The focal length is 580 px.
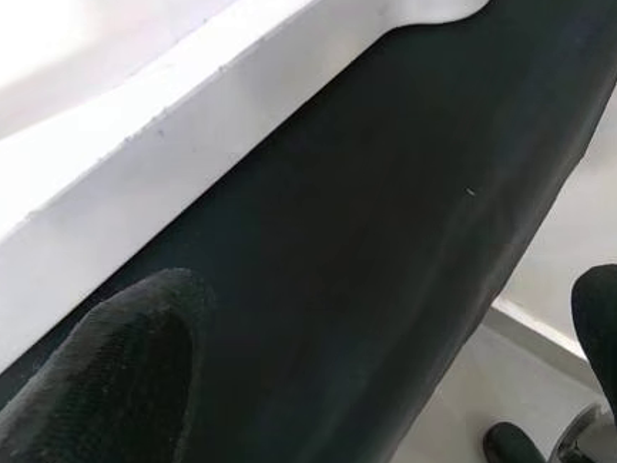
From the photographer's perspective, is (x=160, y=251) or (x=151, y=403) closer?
(x=151, y=403)

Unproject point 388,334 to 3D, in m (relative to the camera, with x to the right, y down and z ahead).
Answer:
(0.020, 0.026, 0.145)

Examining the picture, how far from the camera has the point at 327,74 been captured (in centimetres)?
18.3

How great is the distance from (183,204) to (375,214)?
52 millimetres

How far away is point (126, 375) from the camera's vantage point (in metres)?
0.073

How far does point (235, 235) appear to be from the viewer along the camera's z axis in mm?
157

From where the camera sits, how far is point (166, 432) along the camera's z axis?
0.079m

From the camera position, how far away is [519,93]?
0.629 feet

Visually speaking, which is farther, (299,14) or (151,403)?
(299,14)

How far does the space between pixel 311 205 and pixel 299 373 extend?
0.048m

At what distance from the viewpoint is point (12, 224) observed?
115mm

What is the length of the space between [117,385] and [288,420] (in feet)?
0.222

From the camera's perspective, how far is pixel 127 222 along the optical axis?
14.0cm

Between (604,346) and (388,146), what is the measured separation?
101mm

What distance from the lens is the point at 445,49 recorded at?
0.654ft

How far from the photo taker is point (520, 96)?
0.191m

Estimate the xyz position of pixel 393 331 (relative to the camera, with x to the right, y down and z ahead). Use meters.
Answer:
(0.022, 0.025, 0.146)

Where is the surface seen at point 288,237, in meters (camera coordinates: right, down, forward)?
(-0.005, 0.002, 0.158)

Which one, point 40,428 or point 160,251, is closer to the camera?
point 40,428

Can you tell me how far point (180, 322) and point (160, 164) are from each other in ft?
0.209

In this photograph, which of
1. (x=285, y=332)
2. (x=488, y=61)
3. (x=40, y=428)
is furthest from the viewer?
(x=488, y=61)

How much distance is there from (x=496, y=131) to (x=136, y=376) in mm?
145

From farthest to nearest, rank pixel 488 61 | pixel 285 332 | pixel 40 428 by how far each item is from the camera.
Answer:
1. pixel 488 61
2. pixel 285 332
3. pixel 40 428
